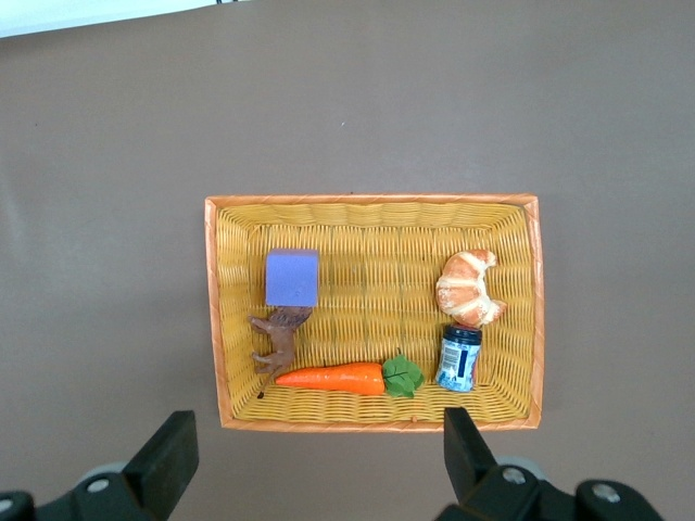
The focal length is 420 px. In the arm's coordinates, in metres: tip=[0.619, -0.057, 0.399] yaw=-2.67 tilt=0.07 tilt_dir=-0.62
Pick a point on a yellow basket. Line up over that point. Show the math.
Yellow basket: pixel (374, 418)
Going straight down, the gripper lands at: (348, 291)
Error right in the picture ≈ 0.031 m
Error up in the picture ≈ -0.154 m
Picture right, in the arm's axes = (cos(yaw), sin(yaw)) = (cos(-2.67), sin(-2.67)) = (-0.891, -0.454)
Picture up, in the arm's axes = (-sin(yaw), cos(yaw)) = (0.454, -0.891)
Move = error right × picture right + error up × picture up = 0.031 × (-0.891, -0.454) + (-0.154) × (0.454, -0.891) = (-0.098, 0.123) m
Goal = tip + move = (0.619, -0.057) + (-0.098, 0.123) = (0.521, 0.066) m
Length of the move = √((-0.098)² + 0.123²) = 0.157 m
Already lined up (within 0.02 m)? 0.157 ≥ 0.02, so no
